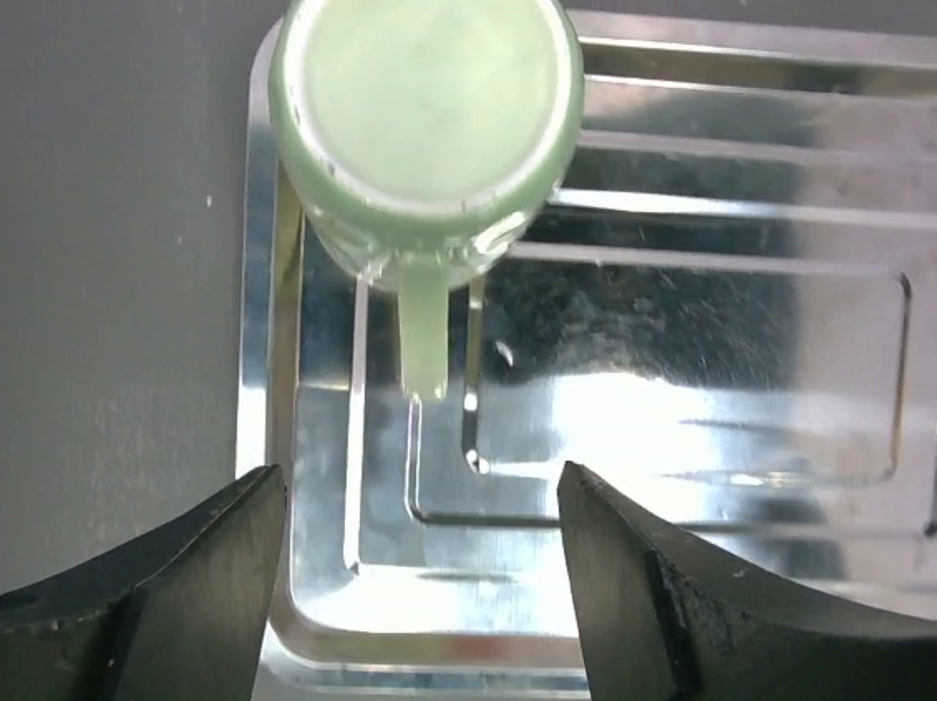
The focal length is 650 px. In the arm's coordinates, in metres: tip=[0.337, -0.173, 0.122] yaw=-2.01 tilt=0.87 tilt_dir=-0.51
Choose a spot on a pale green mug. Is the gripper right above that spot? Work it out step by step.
Pale green mug: pixel (427, 116)
Spot straight below the gripper: (400, 447)
Gap right in the image ≈ 0.004 m
Gap up in the image ≈ 0.089 m
Image right, in the arm's axes = (cos(yaw), sin(yaw)) = (cos(-2.01), sin(-2.01)) = (-0.425, -0.905)
Image up, in the arm's axes = (-sin(yaw), cos(yaw)) = (0.905, -0.425)
Move = gap right × image right + gap up × image up = 0.004 × (-0.425, -0.905) + 0.089 × (0.905, -0.425) = (0.079, -0.041) m
Goal = tip + move = (0.337, -0.173) + (0.079, -0.041) = (0.416, -0.214) m
Distance to move = √(0.079² + (-0.041)²) = 0.089 m
Lined up (within 0.02 m)? 0.089 ≥ 0.02, so no
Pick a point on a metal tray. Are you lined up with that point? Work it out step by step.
Metal tray: pixel (707, 330)
Spot straight below the gripper: (400, 447)
Gap right in the image ≈ 0.122 m
Gap up in the image ≈ 0.045 m
Image right, in the arm's axes = (cos(yaw), sin(yaw)) = (cos(-2.01), sin(-2.01)) = (-0.425, -0.905)
Image up, in the arm's axes = (-sin(yaw), cos(yaw)) = (0.905, -0.425)
Move = gap right × image right + gap up × image up = 0.122 × (-0.425, -0.905) + 0.045 × (0.905, -0.425) = (-0.011, -0.130) m
Goal = tip + move = (0.337, -0.173) + (-0.011, -0.130) = (0.326, -0.303) m
Distance to move = √((-0.011)² + (-0.130)²) = 0.130 m
Lined up (within 0.02 m)? 0.130 ≥ 0.02, so no
